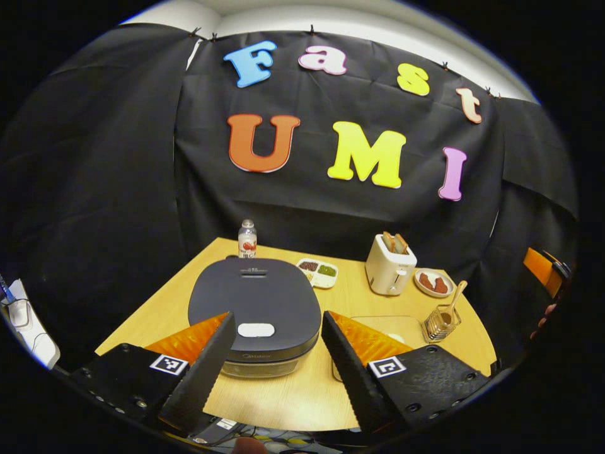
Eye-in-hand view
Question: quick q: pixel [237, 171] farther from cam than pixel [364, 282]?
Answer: yep

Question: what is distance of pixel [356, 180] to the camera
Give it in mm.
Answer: About 832 mm.

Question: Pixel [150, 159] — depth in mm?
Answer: The depth is 626 mm.

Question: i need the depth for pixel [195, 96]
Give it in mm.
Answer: Around 650 mm.

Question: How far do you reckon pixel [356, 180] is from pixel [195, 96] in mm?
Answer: Around 884 mm, point to point.

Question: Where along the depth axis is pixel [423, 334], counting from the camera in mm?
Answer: It's roughly 392 mm from the lens.

